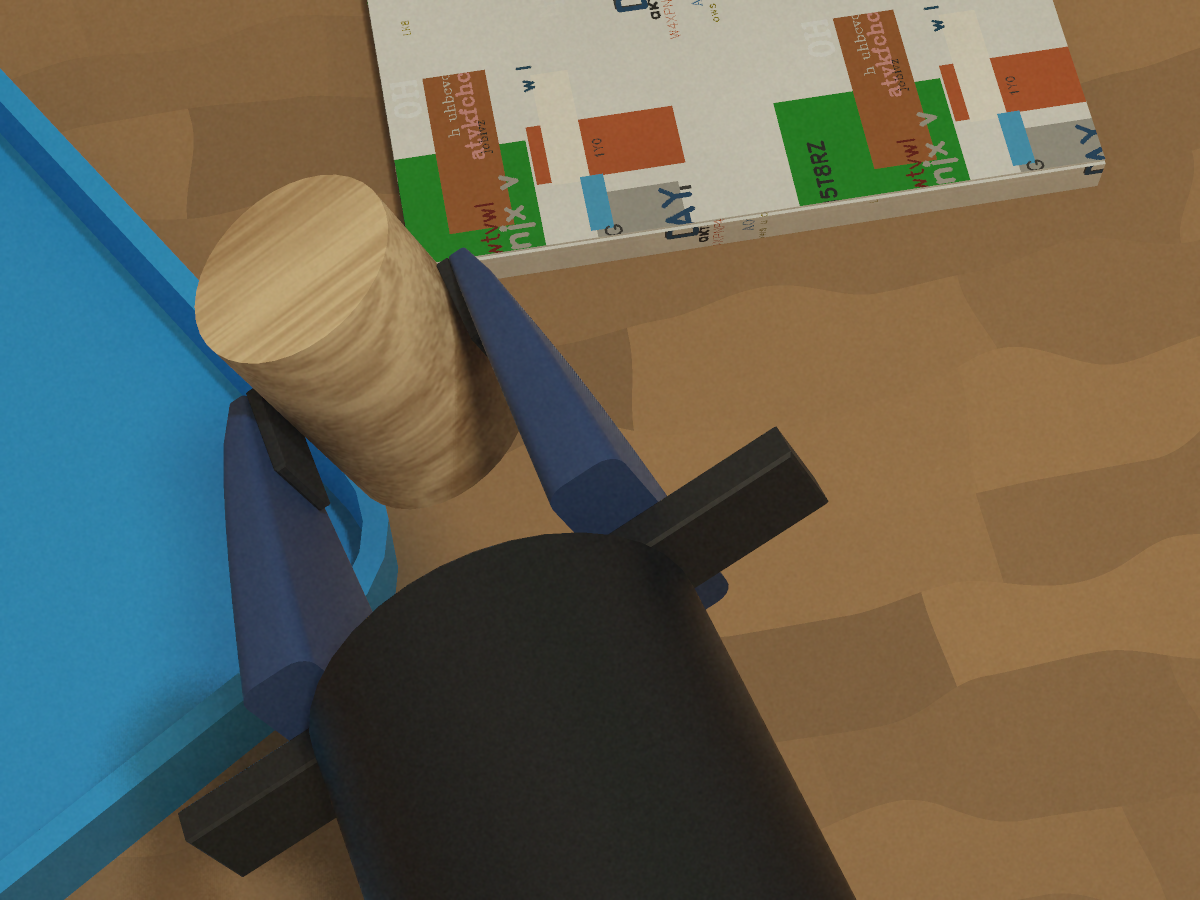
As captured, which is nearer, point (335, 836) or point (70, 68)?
point (335, 836)

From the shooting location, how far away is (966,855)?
0.589 metres

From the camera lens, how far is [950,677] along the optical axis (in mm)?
611

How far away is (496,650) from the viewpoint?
0.283 metres

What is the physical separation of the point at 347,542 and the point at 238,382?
0.187 ft

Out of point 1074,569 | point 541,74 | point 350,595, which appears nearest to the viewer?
point 350,595

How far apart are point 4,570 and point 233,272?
0.973ft

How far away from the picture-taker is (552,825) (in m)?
0.265

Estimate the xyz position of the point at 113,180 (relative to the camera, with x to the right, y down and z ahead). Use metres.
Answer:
(-0.148, -0.082, 0.679)

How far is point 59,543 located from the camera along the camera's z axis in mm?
624

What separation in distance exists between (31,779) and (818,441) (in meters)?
0.237

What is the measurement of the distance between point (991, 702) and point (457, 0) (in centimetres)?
27.1

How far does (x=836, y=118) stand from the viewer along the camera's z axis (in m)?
0.674

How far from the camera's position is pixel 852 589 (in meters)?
0.622

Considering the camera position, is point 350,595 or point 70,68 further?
point 70,68

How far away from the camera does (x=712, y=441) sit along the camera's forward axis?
0.642 meters

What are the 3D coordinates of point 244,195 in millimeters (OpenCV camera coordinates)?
(-108, -77, 677)
